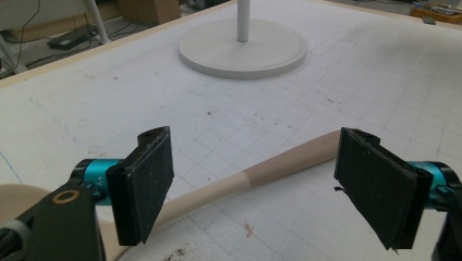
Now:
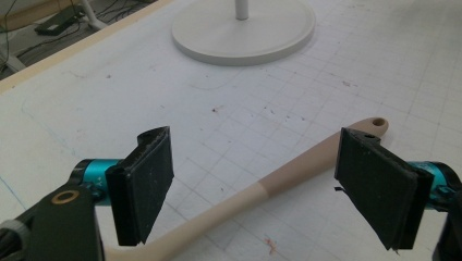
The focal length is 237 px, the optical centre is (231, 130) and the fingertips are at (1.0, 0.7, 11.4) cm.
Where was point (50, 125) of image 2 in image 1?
[55, 114]
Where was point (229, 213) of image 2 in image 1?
[212, 196]
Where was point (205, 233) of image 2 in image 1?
[186, 213]
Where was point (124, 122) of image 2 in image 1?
[125, 116]
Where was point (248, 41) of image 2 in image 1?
[246, 59]
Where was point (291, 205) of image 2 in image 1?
[271, 196]
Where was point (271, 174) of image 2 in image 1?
[255, 166]
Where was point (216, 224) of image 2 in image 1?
[199, 205]
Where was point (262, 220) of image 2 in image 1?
[243, 207]
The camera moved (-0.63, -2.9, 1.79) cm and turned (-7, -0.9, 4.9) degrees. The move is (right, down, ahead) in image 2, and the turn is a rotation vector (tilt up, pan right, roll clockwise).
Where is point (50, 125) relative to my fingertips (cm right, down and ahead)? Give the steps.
Same point in image 1: (55, 114)
Lens distortion: small
Without the rotation = (55, 114) rotated by (7, 0.9, -4.9) degrees = (57, 100)
Parallax in y = 100 - 125 = -25 px
Pixels from centre = 100 - 130 = -30 px
Depth = (focal length * move down - pixels from centre * move ahead) / parallax = (237 * (-2.9) - (-30) * 1.79) / (-25) = (-687.3 - (-53.7)) / (-25) = -633.6 / (-25) = 25.3 cm
Right of the camera ~ -19.5 cm
Down from the camera ~ -0.5 cm
From the fingertips = (right, down, depth) - fingertips = (-19.5, -0.5, 25.3) - (1.0, 0.7, 11.4) = (-20.5, -1.2, 13.9) cm
Between the fingers? no
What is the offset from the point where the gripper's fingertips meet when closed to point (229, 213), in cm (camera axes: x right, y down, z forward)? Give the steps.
Same point in image 1: (212, 196)
Lens distortion: small
Without the rotation = (212, 196) rotated by (7, 0.9, -4.9) degrees = (221, 167)
Parallax in y = 167 - 213 = -46 px
Pixels from centre = 167 - 130 = 37 px
Depth = (focal length * move down - pixels from centre * move ahead) / parallax = (237 * (-2.9) - 37 * 1.79) / (-46) = (-687.3 - 66.23) / (-46) = -753.53 / (-46) = 16.4 cm
Right of the camera = (x - centre x) * depth / focal length = (229 - 231) * 16.4 / 237 = -0.1 cm
Down from the camera = (y - centre y) * depth / focal length = (213 - 130) * 16.4 / 237 = 5.7 cm
From the fingertips = (right, down, depth) - fingertips = (-0.1, 5.7, 16.4) - (1.0, 0.7, 11.4) = (-1.1, 5.0, 5.0) cm
Between the fingers? no
